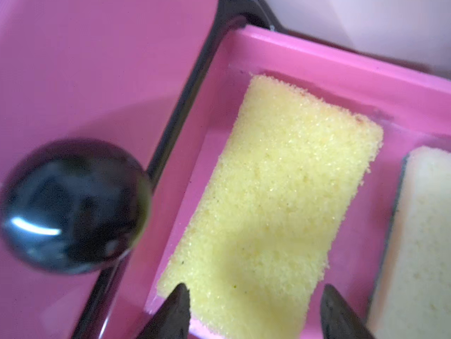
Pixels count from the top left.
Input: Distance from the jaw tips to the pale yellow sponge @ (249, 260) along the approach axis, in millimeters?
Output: 18
